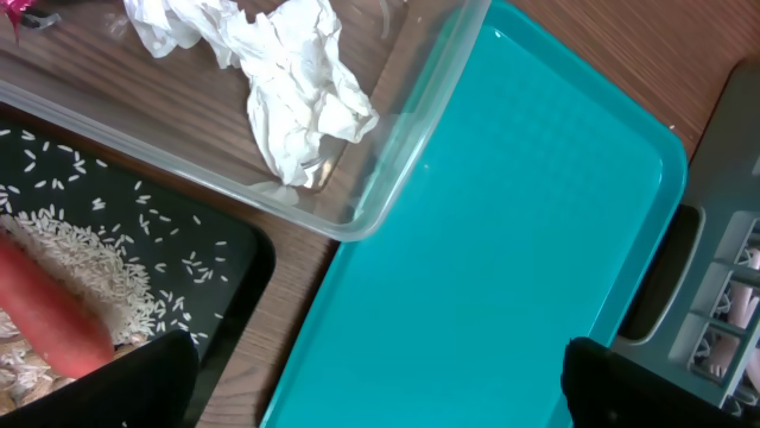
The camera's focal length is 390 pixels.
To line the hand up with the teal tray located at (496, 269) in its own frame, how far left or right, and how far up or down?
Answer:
10.4 cm to the right / 12.3 cm down.
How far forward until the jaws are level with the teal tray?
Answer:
21.9 cm.
